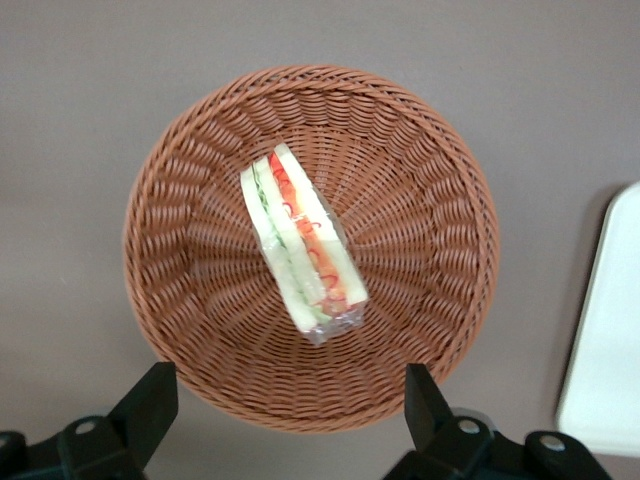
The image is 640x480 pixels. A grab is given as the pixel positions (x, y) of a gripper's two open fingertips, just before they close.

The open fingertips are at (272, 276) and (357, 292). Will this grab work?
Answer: No

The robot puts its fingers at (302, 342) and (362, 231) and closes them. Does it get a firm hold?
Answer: Yes

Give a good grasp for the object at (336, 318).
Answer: [[273, 295], [360, 244]]

